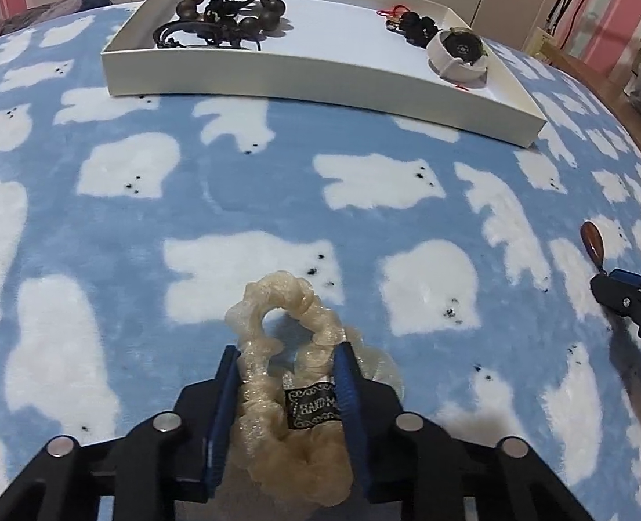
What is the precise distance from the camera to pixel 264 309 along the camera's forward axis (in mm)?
114

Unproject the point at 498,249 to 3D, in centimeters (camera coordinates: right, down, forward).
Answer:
(10.5, -0.7, 19.4)

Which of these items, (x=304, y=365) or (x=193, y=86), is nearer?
(x=304, y=365)

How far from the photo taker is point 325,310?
0.123 m

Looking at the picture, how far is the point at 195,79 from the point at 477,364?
0.229 meters

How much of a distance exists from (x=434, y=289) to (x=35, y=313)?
187 mm

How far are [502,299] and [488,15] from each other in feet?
4.378

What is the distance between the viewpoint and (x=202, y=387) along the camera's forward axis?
0.088 m

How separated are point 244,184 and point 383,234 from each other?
75mm

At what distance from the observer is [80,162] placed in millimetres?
164

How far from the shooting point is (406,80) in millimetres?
211

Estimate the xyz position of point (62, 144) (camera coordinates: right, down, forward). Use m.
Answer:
(-0.153, -0.072, 0.167)

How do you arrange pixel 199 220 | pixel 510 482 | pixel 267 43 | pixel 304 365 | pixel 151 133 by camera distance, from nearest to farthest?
1. pixel 510 482
2. pixel 304 365
3. pixel 199 220
4. pixel 151 133
5. pixel 267 43

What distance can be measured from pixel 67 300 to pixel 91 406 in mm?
48

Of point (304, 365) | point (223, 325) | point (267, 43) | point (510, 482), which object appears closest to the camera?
point (510, 482)

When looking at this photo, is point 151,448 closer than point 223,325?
Yes

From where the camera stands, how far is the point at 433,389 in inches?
5.62

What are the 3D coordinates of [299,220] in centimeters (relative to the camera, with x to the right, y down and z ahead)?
(-1.0, -1.9, 17.3)

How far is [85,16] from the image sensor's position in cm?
25.9

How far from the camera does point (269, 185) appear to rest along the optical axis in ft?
0.594

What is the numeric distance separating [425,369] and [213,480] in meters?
0.108

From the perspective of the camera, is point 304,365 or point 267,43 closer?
point 304,365

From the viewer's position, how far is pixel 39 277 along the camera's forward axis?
0.127 meters
